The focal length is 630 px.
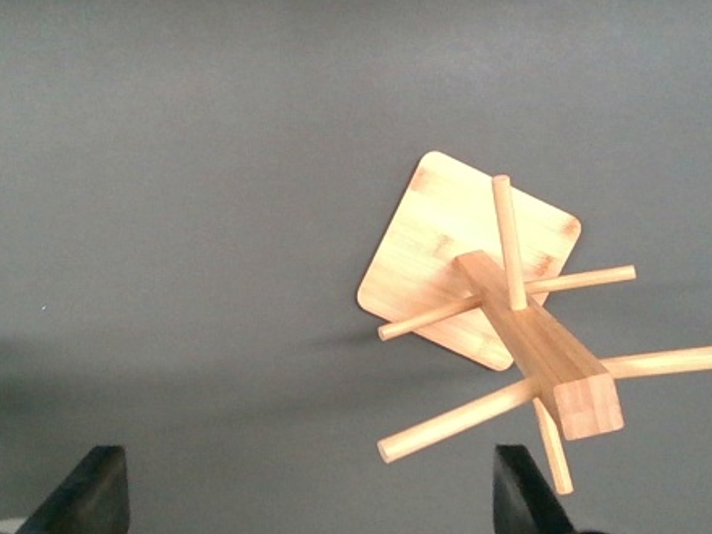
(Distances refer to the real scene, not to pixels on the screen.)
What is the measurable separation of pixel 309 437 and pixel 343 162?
273mm

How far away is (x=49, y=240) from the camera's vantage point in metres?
0.601

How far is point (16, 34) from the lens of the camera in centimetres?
57.1

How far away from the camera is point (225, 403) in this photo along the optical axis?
623mm

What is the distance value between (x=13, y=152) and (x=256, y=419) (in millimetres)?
351

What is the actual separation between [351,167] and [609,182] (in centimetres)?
23.9

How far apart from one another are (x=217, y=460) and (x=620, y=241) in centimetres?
44.6

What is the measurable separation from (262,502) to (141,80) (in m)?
0.432

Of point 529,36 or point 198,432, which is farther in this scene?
point 198,432

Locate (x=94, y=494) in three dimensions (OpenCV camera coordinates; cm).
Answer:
(-5.6, 4.8, 13.3)

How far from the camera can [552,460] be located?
1.226 feet

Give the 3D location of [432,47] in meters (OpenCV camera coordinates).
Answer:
(0.070, -0.200, 0.566)

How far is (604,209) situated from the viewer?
1.924 ft

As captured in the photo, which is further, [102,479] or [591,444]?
[591,444]

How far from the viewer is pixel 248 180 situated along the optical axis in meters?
0.588

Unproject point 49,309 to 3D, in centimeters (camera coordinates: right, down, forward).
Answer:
(-30.4, 4.2, 61.2)

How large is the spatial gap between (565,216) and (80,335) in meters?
0.483

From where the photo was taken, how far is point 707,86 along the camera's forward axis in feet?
1.859

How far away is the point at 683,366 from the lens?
0.276 m

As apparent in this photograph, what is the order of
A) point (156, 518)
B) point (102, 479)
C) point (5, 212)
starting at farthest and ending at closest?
point (156, 518), point (5, 212), point (102, 479)

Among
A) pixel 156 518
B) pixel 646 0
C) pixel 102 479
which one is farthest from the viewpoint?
pixel 156 518

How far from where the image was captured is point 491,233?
23.11 inches

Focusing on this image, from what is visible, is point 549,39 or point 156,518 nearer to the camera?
point 549,39
